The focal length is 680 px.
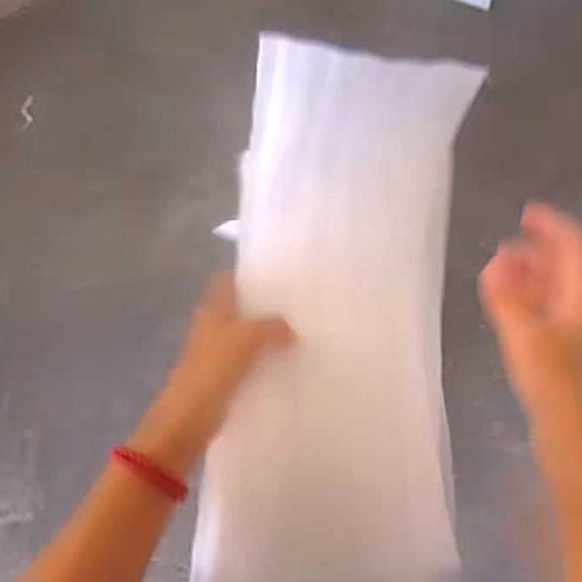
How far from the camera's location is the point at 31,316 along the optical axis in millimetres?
1476

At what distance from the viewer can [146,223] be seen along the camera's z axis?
1546mm

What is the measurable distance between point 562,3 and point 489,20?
0.581ft

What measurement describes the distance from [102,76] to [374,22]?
0.696 meters

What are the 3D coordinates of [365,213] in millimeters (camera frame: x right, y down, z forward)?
(49, -51, 451)

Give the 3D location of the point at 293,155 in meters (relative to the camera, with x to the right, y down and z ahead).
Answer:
(0.001, -0.088, 0.444)

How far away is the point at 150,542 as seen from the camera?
37.4cm

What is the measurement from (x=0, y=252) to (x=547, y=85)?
1.397 m

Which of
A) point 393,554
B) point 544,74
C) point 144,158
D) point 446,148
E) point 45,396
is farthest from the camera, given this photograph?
point 544,74

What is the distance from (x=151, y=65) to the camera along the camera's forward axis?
5.462 ft

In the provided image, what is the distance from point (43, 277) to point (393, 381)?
4.074 ft

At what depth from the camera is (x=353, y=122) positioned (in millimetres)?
429

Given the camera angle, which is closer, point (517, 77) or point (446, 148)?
point (446, 148)

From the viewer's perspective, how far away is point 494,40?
178.7 cm

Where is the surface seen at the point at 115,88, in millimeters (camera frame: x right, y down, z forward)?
(-422, -488, 1644)

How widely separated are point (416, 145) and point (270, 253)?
0.117m

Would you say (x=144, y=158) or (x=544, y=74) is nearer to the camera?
(x=144, y=158)

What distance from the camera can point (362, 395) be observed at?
0.442 metres

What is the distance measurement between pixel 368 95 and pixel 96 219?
124.4cm

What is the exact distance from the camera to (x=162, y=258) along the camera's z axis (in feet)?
5.042

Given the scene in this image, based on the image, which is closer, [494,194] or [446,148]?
[446,148]

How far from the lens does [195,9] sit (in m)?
1.713

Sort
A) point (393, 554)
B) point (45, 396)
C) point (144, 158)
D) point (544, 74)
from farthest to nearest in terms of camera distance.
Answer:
point (544, 74) > point (144, 158) > point (45, 396) > point (393, 554)
